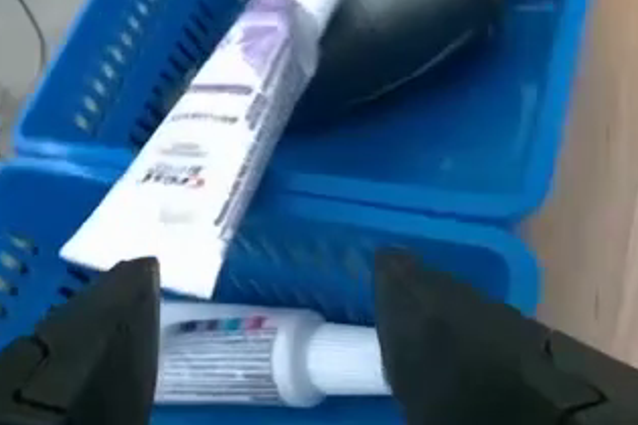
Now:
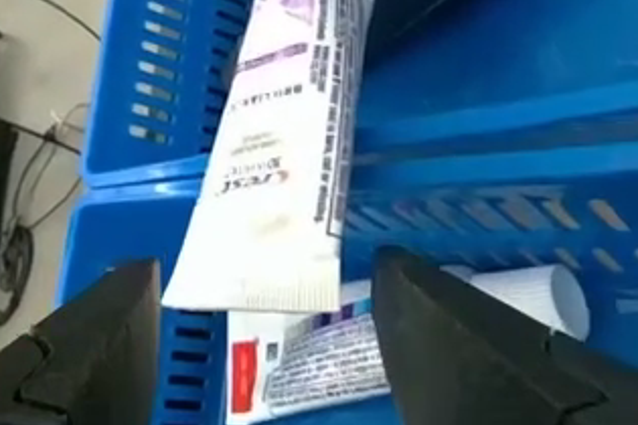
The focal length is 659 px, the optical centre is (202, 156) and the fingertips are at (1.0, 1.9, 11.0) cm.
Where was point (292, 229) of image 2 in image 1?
[192, 225]
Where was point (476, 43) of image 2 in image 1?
[380, 140]
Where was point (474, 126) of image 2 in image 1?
[360, 194]
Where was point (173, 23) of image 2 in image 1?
[136, 38]
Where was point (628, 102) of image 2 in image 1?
[473, 207]
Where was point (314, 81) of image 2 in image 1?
[248, 119]
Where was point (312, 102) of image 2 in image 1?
[241, 134]
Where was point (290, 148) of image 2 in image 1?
[211, 163]
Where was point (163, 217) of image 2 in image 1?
[73, 195]
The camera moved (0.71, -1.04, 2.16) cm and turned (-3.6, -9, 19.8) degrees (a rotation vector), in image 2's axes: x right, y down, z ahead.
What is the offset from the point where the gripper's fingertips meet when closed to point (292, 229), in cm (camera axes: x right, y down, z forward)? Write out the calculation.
In image 1: (192, 225)
Lens distortion: small
Without the rotation = (192, 225) rotated by (3.6, 9, -19.8) degrees = (311, 166)
Shift in y = 166 − 229 = -63 px
Pixels from centre = 166 − 156 = 10 px
Depth = (focal length × move down − pixels from centre × move ahead) ÷ shift = (659 × (-1.04) − 10 × 2.16) ÷ (-63) = (-685.36 − 21.6) ÷ (-63) = -706.96 ÷ (-63) = 11.2 cm
Right of the camera = (x − centre x) × depth ÷ focal length = (292 − 202) × 11.2 ÷ 659 = 1.5 cm
Down from the camera = (y − centre y) × depth ÷ focal length = (229 − 156) × 11.2 ÷ 659 = 1.2 cm
From the fingertips = (right, down, depth) − fingertips = (1.5, 1.2, 11.2) − (1.0, 1.9, 11.0) = (0.5, -0.7, 0.2) cm
Is that point where the fingertips would close? yes
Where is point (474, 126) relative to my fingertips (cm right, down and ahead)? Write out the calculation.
In image 1: (360, 194)
Lens distortion: small
Without the rotation = (360, 194) rotated by (3.6, 9, -19.8) degrees = (469, 77)
Shift in y = 77 − 126 = -49 px
Pixels from centre = 77 − 156 = -79 px
Depth = (focal length × move down − pixels from centre × move ahead) ÷ shift = (659 × (-1.04) − (-79) × 2.16) ÷ (-49) = (-685.36 − (-170.64)) ÷ (-49) = -514.72 ÷ (-49) = 10.5 cm
Right of the camera = (x − centre x) × depth ÷ focal length = (474 − 202) × 10.5 ÷ 659 = 4.3 cm
Down from the camera = (y − centre y) × depth ÷ focal length = (126 − 156) × 10.5 ÷ 659 = -0.5 cm
From the fingertips = (right, down, depth) − fingertips = (4.3, -0.5, 10.5) − (1.0, 1.9, 11.0) = (3.3, -2.4, -0.5) cm
Is that point where the fingertips would close? no
